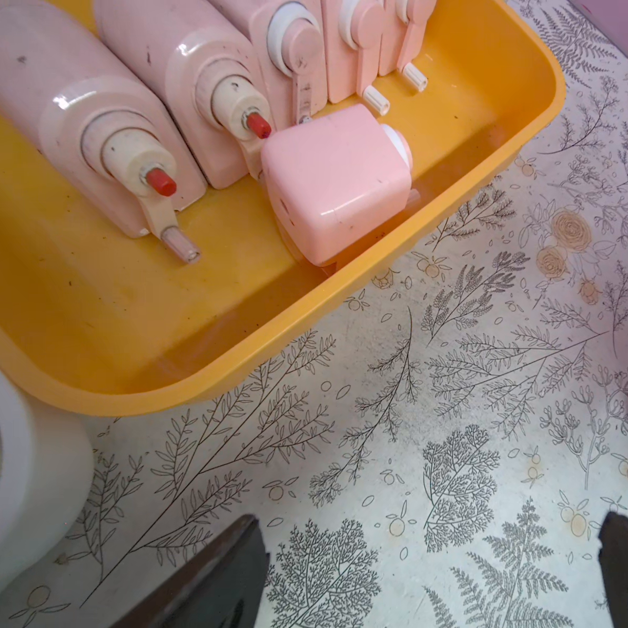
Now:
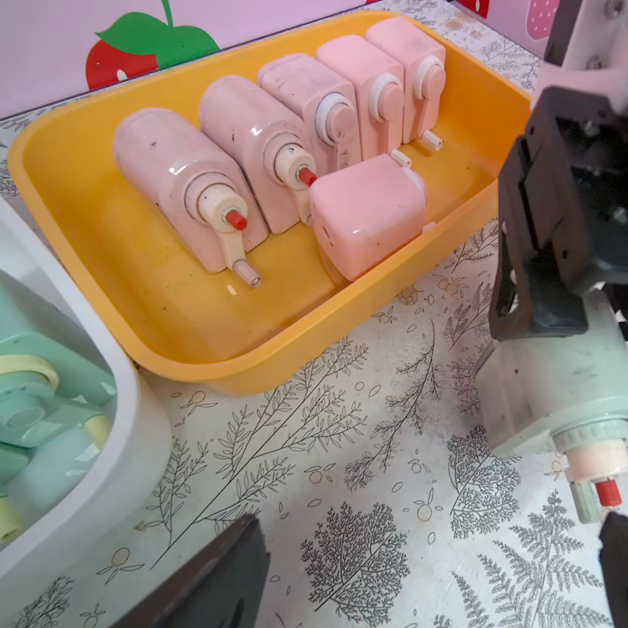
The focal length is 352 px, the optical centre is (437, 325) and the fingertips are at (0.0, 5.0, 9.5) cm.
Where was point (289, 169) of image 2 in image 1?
[233, 113]
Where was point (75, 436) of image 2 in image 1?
out of view
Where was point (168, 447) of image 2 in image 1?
[89, 464]
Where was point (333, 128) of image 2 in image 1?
[291, 54]
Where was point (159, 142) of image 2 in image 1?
[32, 57]
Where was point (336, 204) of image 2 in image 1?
[298, 173]
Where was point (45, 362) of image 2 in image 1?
out of view
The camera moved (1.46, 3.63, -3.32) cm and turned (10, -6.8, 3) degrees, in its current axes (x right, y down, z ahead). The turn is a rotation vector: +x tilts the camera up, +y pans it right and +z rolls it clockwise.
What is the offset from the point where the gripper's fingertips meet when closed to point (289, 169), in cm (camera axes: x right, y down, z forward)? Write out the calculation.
Match in image 1: (233, 113)
Lens distortion: small
Without the rotation = (233, 113) rotated by (-10, 6.8, -3) degrees = (291, 207)
Parallax in y = 207 - 169 = 38 px
Pixels from centre = 207 - 325 = -118 px
Depth = (focal length × move down - pixels from centre × move ahead) / parallax = (352 × 3.63 - (-118) × (-3.32)) / 38 = (1277.76 - 391.76) / 38 = 886 / 38 = 23.3 cm
Right of the camera ≈ -9.8 cm
Down from the camera ≈ -9.7 cm
Offset = (right, down, depth) - fingertips = (-9.8, -9.7, 23.3) - (0.0, 5.0, 9.5) = (-9.8, -14.7, 13.8) cm
Between the fingers? no
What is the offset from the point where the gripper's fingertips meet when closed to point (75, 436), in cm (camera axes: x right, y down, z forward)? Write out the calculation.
Match in image 1: out of view, so can't triangulate
Depth by eye ≈ 21.0 cm
Right of the camera ≈ -21.6 cm
Down from the camera ≈ 6.2 cm
Offset = (right, down, depth) - fingertips = (-21.6, 6.2, 21.0) - (0.0, 5.0, 9.5) = (-21.6, 1.2, 11.5) cm
Between the fingers? no
